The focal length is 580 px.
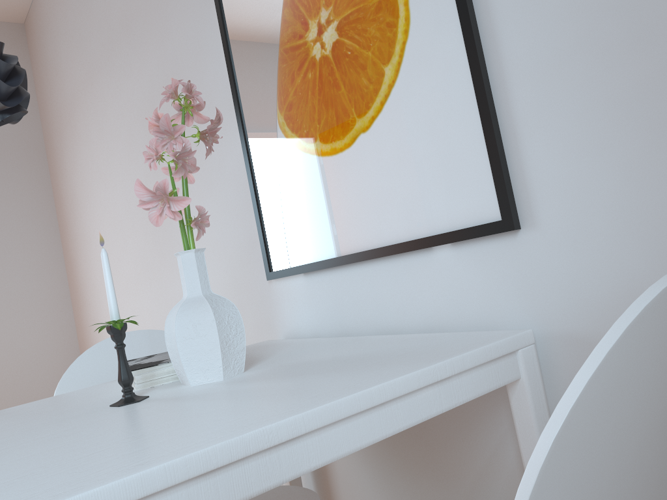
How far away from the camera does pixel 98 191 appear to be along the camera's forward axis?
2.75 meters

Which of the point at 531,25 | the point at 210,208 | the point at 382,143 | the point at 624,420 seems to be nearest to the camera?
the point at 624,420

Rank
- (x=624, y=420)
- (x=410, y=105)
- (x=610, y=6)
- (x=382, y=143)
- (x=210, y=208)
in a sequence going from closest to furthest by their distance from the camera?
(x=624, y=420) → (x=610, y=6) → (x=410, y=105) → (x=382, y=143) → (x=210, y=208)

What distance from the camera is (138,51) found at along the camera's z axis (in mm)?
2152

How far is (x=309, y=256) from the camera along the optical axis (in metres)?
1.42

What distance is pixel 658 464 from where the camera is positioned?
492mm

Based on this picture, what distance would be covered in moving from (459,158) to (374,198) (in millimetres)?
236

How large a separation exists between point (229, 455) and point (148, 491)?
0.29 feet

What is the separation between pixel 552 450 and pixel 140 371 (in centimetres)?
88

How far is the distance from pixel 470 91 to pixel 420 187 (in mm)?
204

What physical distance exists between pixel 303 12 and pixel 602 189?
31.5 inches

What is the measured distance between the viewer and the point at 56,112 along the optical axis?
125 inches

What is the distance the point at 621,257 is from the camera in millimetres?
832

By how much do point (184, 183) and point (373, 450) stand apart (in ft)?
2.45

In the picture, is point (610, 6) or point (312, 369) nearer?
point (610, 6)

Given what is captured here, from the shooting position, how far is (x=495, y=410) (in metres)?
1.04

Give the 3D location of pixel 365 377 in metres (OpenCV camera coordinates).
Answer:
(0.07, 0.18, 0.79)

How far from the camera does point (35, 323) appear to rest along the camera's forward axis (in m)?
3.29

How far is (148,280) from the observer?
7.76 ft

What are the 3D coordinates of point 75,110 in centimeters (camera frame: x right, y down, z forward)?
(-120, -66, 288)

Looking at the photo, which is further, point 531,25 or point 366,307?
point 366,307

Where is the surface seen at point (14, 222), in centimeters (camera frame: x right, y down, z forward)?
(-173, -12, 331)

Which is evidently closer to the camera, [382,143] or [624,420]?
[624,420]
